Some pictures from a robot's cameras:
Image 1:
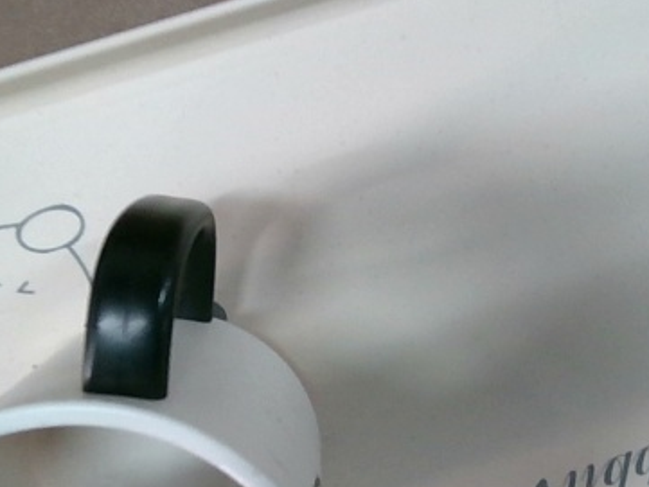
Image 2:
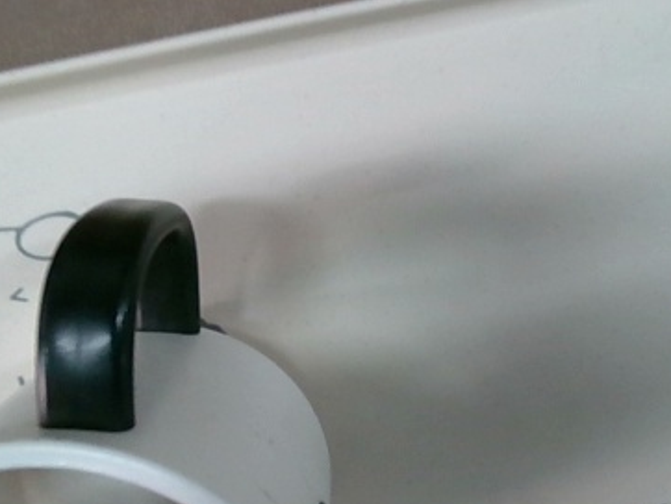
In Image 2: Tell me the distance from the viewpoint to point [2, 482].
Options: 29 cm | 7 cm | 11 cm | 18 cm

18 cm

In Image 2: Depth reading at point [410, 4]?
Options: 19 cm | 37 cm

19 cm

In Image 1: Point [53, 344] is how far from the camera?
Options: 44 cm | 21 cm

21 cm

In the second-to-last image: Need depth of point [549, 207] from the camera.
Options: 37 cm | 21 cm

21 cm

